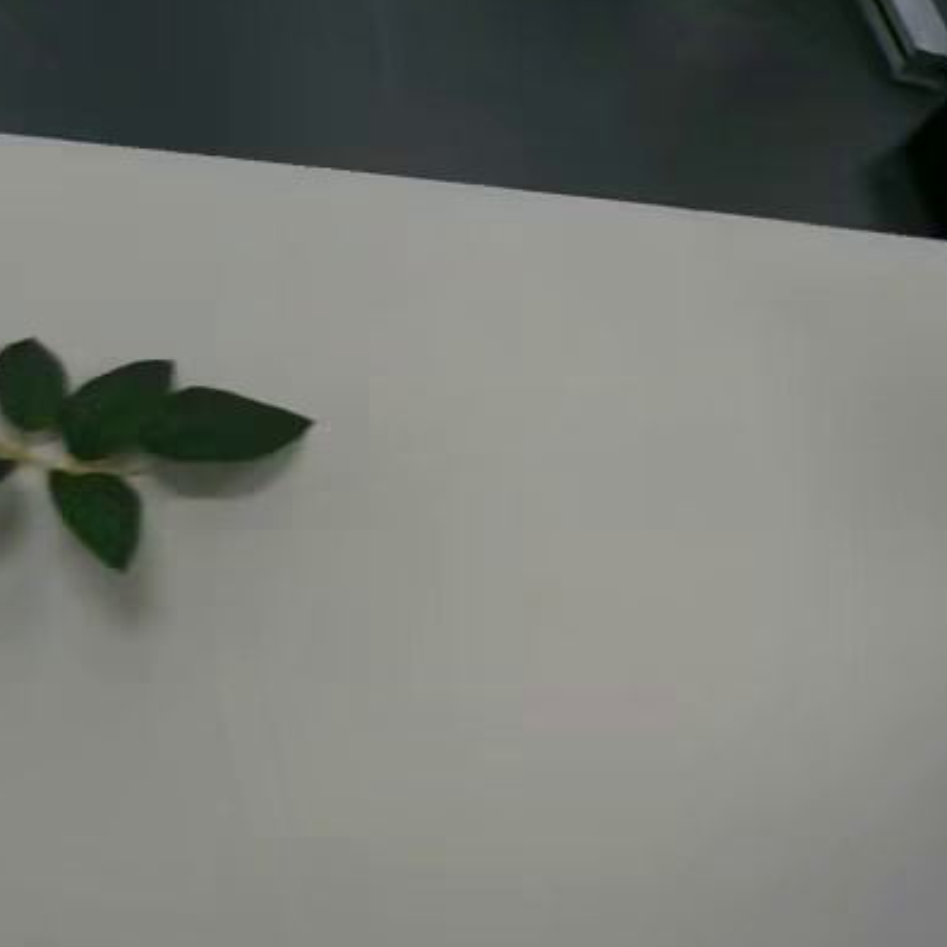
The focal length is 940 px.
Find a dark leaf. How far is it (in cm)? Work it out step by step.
Location: (197, 420)
Edges: (145, 425), (310, 425)
Apparent size = 310 − 145 = 165 px
Real size ≈ 7.0 cm
Depth = focal length × real size / apparent size = 940 × 7.0 / 165 = 39.9 cm
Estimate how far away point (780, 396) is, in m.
0.56
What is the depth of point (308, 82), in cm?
154.4
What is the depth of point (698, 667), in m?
0.45
